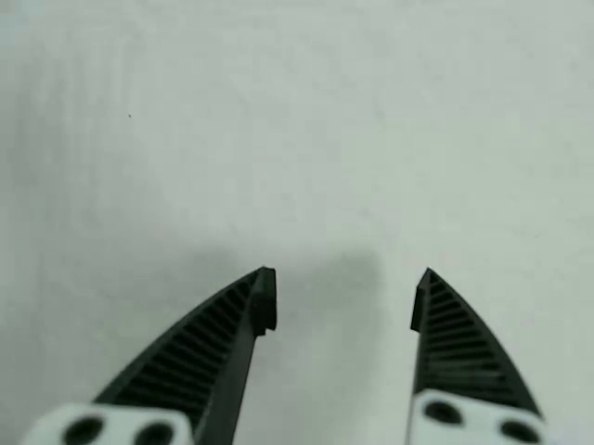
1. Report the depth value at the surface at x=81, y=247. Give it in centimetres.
Around 15.0cm.
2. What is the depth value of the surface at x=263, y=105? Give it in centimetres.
Estimated at 15.4cm.
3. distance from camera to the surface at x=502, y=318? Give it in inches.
Its depth is about 5.4in.
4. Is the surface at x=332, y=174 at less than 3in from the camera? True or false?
False
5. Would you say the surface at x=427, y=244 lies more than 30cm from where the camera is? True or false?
False
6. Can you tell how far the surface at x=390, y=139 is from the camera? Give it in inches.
About 5.9in.
